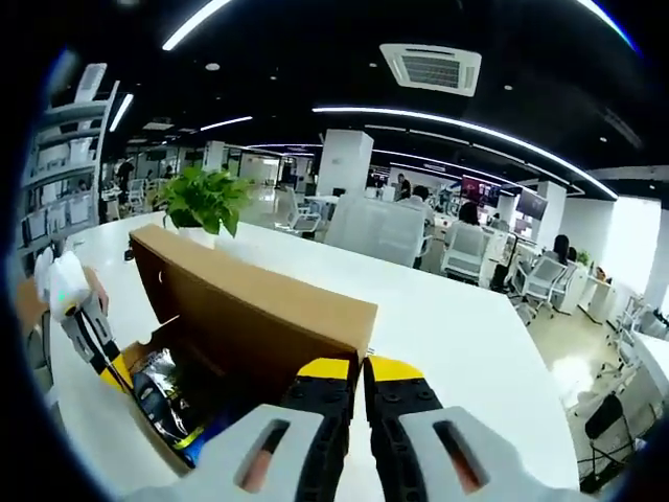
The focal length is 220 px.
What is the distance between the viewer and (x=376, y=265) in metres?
0.906

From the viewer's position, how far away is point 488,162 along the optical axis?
176.00 inches

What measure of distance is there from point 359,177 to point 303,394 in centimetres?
556.5

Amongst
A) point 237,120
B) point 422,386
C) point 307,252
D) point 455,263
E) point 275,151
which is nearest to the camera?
point 422,386

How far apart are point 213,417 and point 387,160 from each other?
18.511ft

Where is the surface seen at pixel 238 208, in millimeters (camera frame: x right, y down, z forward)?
(-383, -156, 660)

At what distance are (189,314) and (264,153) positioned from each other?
581.5cm

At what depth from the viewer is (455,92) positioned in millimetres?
1856

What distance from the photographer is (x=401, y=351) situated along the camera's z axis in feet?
1.395

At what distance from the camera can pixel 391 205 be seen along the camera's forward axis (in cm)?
103.5

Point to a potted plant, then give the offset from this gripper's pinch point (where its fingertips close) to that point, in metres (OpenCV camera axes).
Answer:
(204, 201), offset (-0.476, -0.224, 0.434)

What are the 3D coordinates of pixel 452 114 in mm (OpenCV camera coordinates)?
(1558, -2204, 2679)

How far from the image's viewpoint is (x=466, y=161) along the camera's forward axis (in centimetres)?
463.5

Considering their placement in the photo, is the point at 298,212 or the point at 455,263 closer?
the point at 455,263

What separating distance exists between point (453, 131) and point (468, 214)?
254.3cm

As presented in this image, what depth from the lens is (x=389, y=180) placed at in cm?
506.4

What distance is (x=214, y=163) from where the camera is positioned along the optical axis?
15.571 ft

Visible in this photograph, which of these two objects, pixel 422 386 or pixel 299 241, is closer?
pixel 422 386
